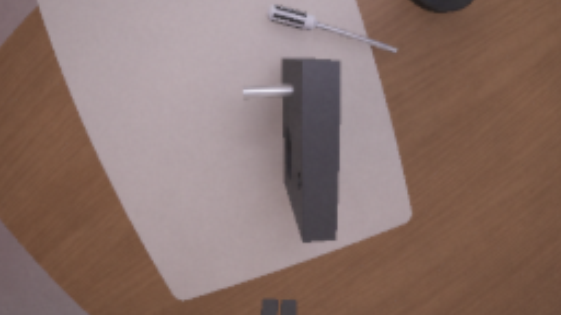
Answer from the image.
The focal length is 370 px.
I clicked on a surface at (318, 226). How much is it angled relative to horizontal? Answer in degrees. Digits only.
0
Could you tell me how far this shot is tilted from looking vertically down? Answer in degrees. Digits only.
17
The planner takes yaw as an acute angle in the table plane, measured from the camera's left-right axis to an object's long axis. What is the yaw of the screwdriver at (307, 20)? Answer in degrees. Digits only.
15
